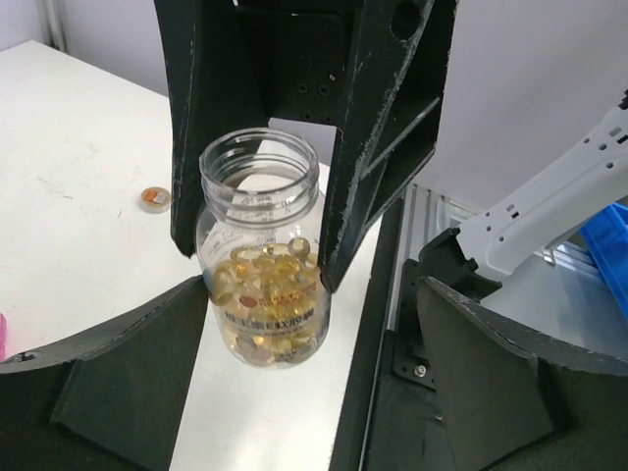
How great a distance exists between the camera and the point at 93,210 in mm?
490

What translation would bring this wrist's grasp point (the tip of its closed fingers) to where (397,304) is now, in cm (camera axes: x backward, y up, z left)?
(-39.2, -7.2, -11.6)

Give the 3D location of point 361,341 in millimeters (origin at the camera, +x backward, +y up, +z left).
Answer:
(-490, -128, -58)

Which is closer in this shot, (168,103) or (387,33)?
(387,33)

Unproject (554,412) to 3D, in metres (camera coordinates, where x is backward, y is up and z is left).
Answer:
(-0.063, -0.028, -0.040)

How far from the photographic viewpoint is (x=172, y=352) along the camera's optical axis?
0.374 feet

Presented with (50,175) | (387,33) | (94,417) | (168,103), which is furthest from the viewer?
(168,103)

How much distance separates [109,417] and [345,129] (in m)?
0.09

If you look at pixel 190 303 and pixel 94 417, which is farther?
pixel 190 303

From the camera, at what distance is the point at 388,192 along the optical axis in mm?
145

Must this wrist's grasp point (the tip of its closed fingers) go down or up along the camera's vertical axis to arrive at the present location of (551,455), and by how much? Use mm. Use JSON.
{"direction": "down", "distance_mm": 22}

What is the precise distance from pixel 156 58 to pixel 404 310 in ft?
2.05

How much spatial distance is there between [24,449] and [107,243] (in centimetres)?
45.4

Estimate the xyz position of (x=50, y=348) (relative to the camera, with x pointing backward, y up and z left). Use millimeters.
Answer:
(-82, -23, 57)

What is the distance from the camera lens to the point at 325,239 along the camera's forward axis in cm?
11.9

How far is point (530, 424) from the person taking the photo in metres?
0.07

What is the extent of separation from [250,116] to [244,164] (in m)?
0.04

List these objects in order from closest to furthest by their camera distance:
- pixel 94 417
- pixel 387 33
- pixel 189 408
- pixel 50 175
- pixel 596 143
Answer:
pixel 94 417 → pixel 387 33 → pixel 596 143 → pixel 189 408 → pixel 50 175

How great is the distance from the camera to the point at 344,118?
0.360 feet

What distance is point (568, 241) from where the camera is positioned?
2.588ft

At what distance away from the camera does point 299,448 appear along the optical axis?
38.4cm

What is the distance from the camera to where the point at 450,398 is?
0.369 feet

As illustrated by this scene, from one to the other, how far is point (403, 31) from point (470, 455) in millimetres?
113

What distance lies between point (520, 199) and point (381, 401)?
267 millimetres

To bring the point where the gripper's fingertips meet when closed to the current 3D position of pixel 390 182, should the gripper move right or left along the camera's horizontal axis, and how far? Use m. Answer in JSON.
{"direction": "right", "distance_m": 0.030}

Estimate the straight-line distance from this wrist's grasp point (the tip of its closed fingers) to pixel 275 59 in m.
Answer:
0.09

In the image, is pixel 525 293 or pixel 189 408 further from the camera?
pixel 525 293
